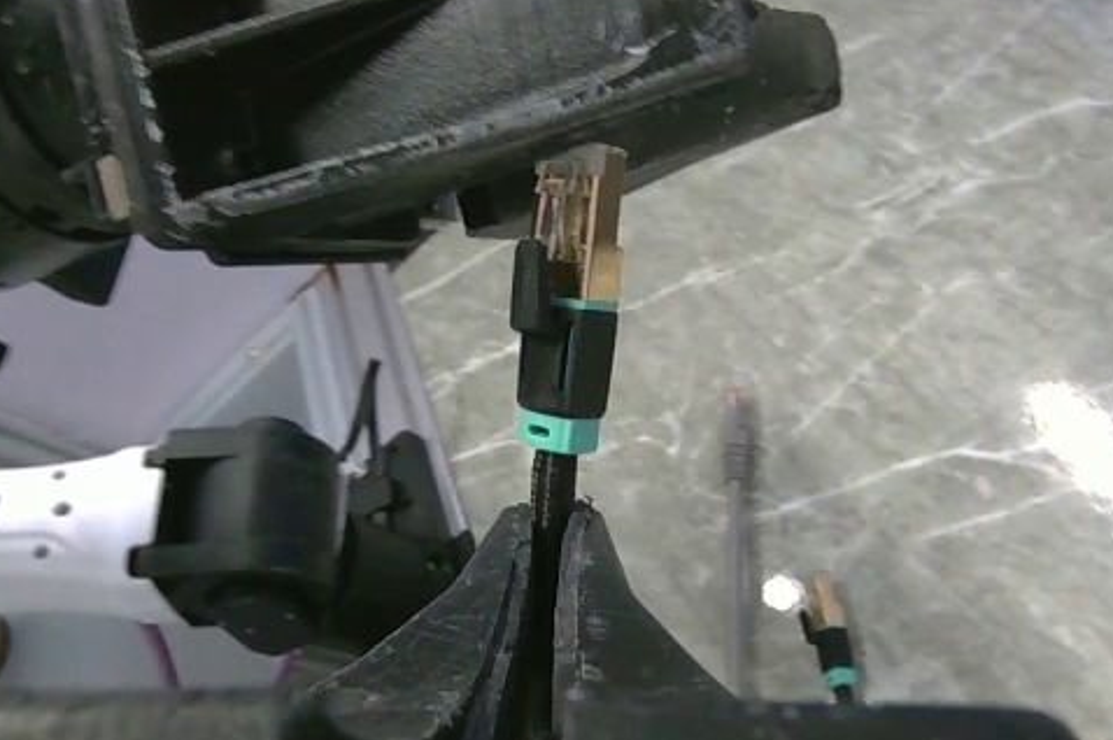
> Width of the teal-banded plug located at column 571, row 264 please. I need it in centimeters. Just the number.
1.4
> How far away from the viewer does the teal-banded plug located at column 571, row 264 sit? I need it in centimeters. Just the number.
12.5
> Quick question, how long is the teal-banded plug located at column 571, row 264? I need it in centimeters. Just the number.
4.2
